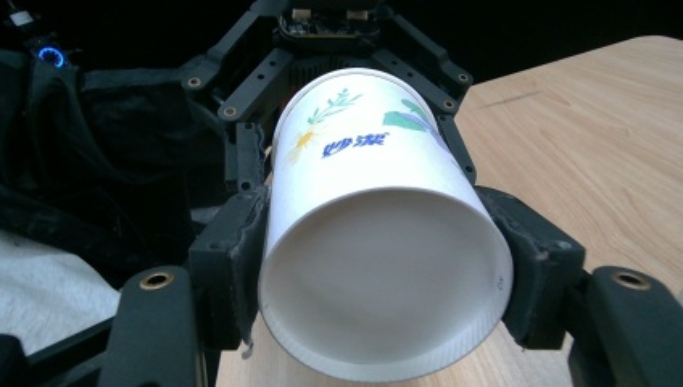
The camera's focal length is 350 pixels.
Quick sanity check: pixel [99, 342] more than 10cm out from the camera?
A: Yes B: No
B
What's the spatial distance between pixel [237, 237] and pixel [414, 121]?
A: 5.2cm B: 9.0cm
A
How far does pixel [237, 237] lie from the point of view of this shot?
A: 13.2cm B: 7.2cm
B
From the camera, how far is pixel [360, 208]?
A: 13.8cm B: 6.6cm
B
